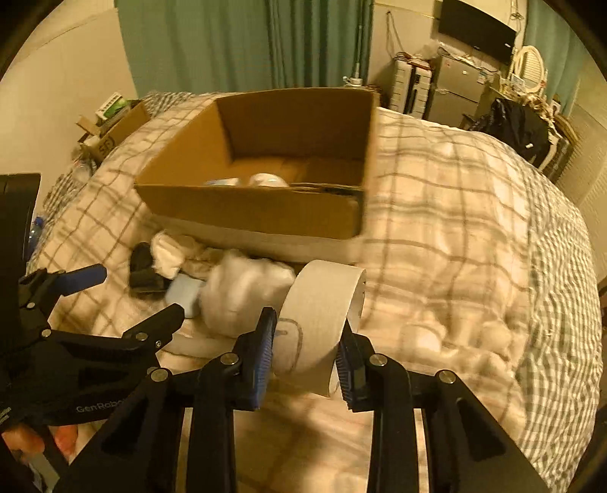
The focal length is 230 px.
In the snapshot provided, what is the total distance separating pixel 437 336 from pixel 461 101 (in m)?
1.963

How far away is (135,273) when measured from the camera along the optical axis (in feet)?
0.673

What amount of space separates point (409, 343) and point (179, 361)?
0.211 meters

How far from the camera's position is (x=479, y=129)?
859 mm

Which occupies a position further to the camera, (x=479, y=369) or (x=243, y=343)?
(x=479, y=369)

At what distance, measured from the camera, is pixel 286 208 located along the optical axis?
15.3cm

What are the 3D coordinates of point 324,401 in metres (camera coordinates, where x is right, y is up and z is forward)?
(0.014, -0.098, 0.134)

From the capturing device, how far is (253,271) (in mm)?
182

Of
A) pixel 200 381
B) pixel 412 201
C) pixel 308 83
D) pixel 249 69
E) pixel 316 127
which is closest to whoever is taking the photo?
pixel 200 381

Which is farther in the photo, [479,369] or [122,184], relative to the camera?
[122,184]

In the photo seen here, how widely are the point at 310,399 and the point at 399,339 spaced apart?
83mm

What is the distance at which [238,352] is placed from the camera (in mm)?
80

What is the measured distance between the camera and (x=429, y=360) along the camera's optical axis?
14.7cm

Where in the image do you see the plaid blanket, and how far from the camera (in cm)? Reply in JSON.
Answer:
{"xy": [455, 243], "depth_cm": 21.3}

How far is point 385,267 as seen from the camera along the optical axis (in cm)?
21.4

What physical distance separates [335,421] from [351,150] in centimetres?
30.5

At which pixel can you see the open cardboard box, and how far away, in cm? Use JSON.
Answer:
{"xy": [266, 212], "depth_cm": 16.2}

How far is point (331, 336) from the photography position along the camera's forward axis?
98 millimetres

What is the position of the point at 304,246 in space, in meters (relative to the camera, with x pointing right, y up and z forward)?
(0.001, 0.006, 0.190)
